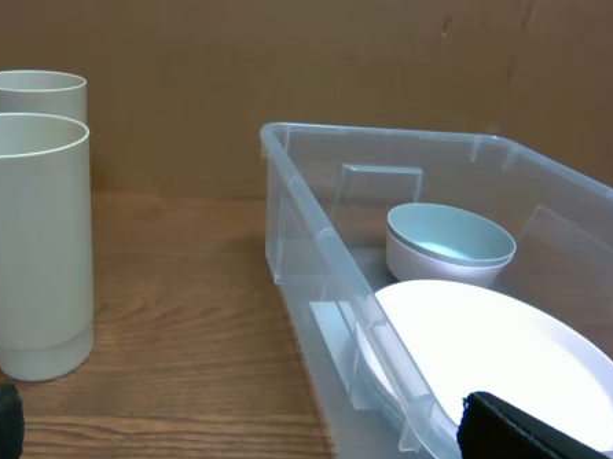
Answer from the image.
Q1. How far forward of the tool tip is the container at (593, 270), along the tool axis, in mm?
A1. About 259 millimetres

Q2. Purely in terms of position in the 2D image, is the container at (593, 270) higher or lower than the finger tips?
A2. Higher

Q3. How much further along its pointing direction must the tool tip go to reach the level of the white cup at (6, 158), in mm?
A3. About 148 millimetres

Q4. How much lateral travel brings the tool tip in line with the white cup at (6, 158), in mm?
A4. Left by 119 millimetres

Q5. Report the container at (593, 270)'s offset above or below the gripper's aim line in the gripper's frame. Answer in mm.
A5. Down by 109 millimetres

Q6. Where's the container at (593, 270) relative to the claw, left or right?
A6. Right

